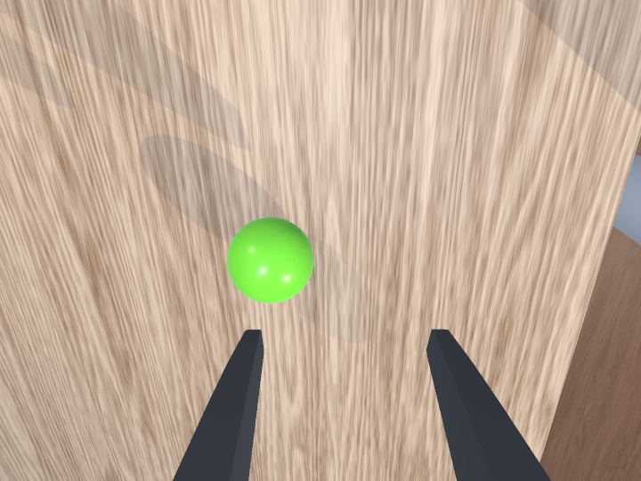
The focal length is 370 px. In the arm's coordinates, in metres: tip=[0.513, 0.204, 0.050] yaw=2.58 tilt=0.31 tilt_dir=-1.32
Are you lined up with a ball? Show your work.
Ball: pixel (270, 260)
Spot straight below the gripper: (365, 262)
Gap right in the picture ≈ -0.038 m
Gap up in the picture ≈ 0.016 m
Picture right, in the arm's axes = (cos(yaw), sin(yaw)) = (cos(2.58), sin(2.58)) = (-0.846, 0.533)
Picture up, in the arm's axes = (-sin(yaw), cos(yaw)) = (-0.533, -0.846)
Move = gap right * picture right + gap up * picture up = -0.038 * (-0.846, 0.533) + 0.016 * (-0.533, -0.846) = (0.024, -0.034) m
Target = tip + move = (0.513, 0.204) + (0.024, -0.034) = (0.537, 0.170) m
Length of the move = sqrt(0.024^2 + (-0.034)^2) = 0.042 m
Lined up (within 0.02 m)? 0.042 >= 0.02, so no
